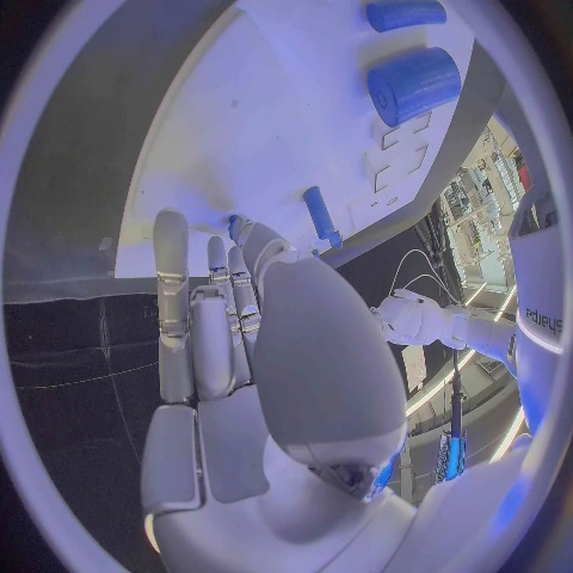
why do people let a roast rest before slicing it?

resting helps the meat hold onto its juices when you cut it.

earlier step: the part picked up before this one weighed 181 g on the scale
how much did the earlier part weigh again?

it weighed 181 g.

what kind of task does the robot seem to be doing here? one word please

sorting

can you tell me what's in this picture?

a fisheye view from a robot's wrist shows its grey and white hand in front of a white surface with several blue objects on it, with another robotic hand off to the right.

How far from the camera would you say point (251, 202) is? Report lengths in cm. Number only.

13.7

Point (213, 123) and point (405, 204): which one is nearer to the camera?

point (213, 123)

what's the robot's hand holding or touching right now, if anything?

maybe a small blue piece at its fingertips

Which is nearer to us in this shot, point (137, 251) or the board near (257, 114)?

board near (257, 114)

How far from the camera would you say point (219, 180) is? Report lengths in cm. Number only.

10.3

